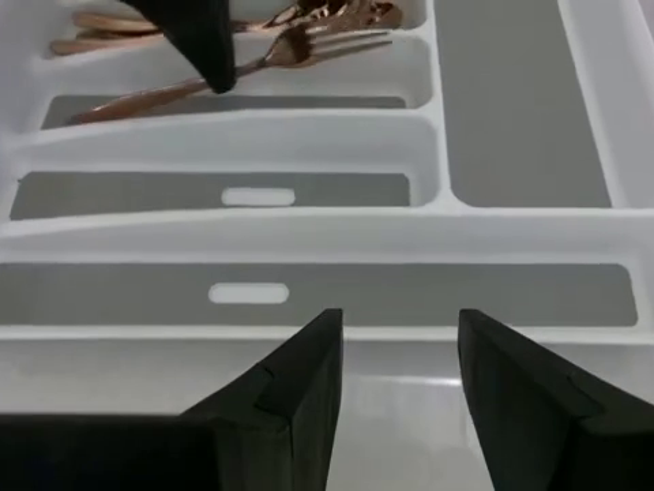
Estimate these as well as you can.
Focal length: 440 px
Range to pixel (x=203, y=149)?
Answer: 10.2 inches
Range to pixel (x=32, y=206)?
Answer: 10.6 inches
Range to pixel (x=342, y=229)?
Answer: 8.6 inches
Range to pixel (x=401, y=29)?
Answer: 11.1 inches
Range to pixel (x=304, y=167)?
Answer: 10.4 inches
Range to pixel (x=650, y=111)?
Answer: 8.9 inches
